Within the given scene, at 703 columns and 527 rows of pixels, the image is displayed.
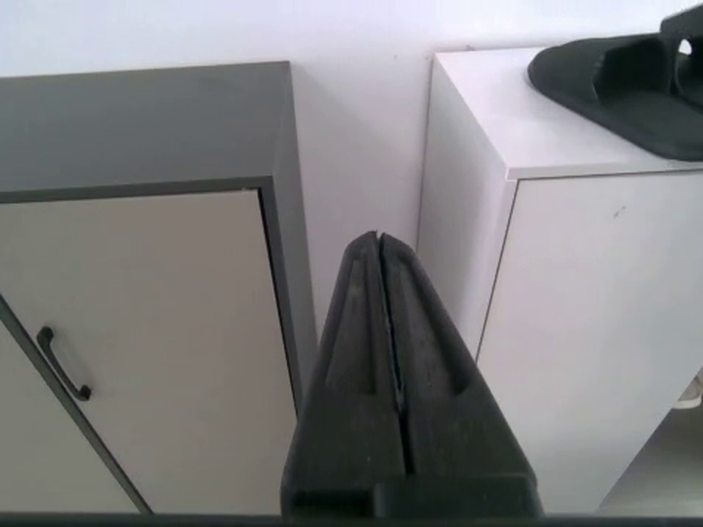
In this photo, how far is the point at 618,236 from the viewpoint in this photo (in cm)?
38.5

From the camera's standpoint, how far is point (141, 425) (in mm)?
527

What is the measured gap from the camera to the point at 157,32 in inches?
20.35

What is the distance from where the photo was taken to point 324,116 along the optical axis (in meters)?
0.59

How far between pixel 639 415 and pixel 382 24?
53.5cm

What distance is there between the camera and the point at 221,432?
54.5cm

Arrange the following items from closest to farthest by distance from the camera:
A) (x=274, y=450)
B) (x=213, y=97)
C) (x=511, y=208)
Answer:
1. (x=511, y=208)
2. (x=213, y=97)
3. (x=274, y=450)

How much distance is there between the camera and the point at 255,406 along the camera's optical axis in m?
0.52

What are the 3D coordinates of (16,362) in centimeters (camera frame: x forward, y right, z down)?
(44.6, -32.3, 9.5)

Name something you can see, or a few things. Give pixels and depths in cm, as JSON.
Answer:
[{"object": "black slippers", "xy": [648, 95], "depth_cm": 39.7}]

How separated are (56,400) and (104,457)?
12.0cm

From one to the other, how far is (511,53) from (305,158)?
275 mm

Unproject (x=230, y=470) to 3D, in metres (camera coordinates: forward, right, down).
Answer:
(0.602, -0.155, 0.267)

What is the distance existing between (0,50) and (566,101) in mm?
589

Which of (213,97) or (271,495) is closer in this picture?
(213,97)

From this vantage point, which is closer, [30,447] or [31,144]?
[31,144]

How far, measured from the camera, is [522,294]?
423 mm

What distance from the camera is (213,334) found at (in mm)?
441
